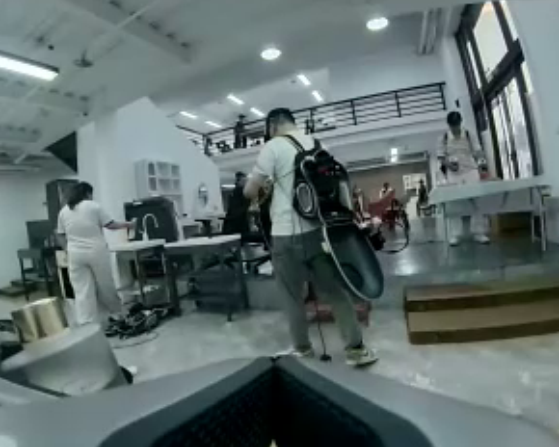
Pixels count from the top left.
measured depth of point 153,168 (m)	4.82
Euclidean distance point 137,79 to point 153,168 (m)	2.01
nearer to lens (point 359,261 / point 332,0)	point 359,261
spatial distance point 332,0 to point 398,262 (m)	2.51
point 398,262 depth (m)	2.75
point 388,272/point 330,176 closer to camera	point 330,176
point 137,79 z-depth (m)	3.03
